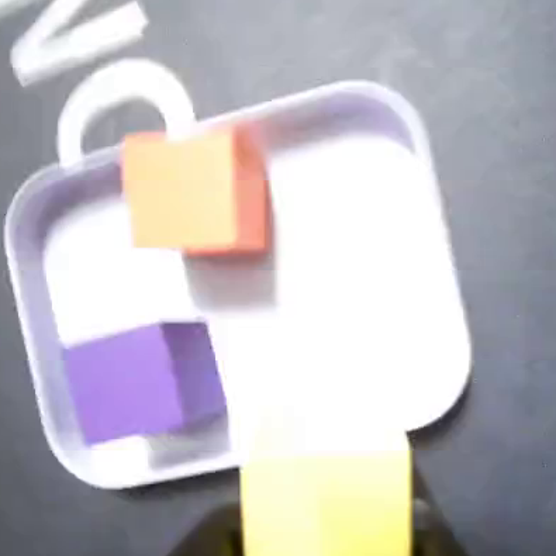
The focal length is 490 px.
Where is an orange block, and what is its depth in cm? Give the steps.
Pixel: (196, 192)
Opposite edges: (192, 138), (198, 253)
Size in pixels = √((198 - 192)² + (253 - 138)²) = 115 px
Physical size ≈ 2.7 cm
Depth = focal length × physical size / size in pixels = 490 × 2.7 / 115 = 11.5 cm
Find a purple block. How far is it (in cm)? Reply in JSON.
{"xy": [149, 400], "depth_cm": 11.5}
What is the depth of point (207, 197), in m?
0.12
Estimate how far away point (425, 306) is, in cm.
13.3
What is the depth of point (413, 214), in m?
0.13
